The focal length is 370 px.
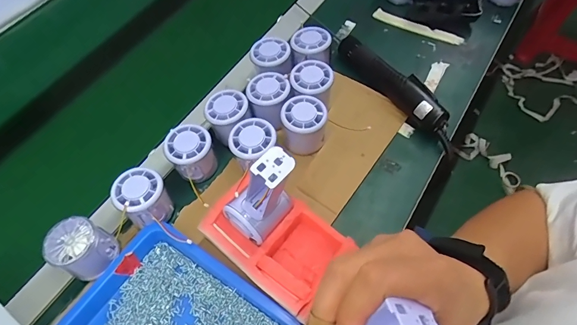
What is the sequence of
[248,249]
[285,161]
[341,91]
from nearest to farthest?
[285,161] < [248,249] < [341,91]

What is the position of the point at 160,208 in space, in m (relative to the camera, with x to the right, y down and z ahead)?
(-0.149, 0.053, 0.426)

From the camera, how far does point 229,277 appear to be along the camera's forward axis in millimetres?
396

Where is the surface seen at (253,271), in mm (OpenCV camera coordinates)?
(-36, 113, 377)

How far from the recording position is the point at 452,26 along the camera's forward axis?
1.901ft

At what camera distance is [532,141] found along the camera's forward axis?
141.8cm

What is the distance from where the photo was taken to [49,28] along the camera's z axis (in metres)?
0.744

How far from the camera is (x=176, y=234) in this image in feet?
1.356

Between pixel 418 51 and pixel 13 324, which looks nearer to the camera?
pixel 13 324

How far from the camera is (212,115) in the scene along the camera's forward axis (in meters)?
0.464

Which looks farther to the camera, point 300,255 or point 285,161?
point 300,255

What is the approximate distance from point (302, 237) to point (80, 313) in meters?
0.255

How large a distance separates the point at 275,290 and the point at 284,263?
0.044 m

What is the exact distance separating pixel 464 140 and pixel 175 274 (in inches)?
49.56

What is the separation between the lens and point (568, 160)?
1394mm

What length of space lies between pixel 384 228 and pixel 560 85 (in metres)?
1.419

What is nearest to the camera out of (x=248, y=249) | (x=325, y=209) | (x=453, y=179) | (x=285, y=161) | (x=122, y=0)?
(x=285, y=161)

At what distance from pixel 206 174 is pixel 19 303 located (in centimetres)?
25.9

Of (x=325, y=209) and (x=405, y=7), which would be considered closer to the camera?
(x=325, y=209)

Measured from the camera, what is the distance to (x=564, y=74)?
1607 mm

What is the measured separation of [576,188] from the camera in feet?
1.159

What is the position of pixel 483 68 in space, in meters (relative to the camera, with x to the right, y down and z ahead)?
(0.307, -0.148, 0.575)

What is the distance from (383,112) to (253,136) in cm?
19.8
